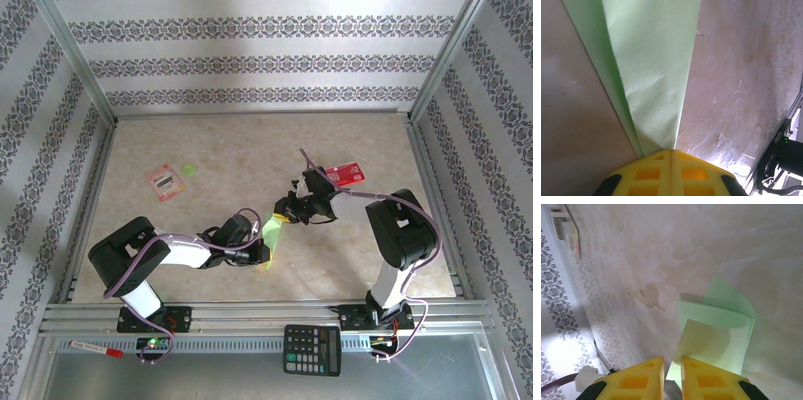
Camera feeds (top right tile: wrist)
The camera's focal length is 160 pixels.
How far up or down in the gripper frame must the TCP shift to be aligned with the paper at (651,82)?
A: up 0.045 metres
B: down 0.045 metres
=> A
Where is the paper at (651,82) left-right relative to the gripper fingers, and how far? Answer in metres.
=> left 0.009 metres
Looking at this photo, what's the depth of the paper at (651,82)?
A: 0.077 metres
B: 0.110 metres
=> A
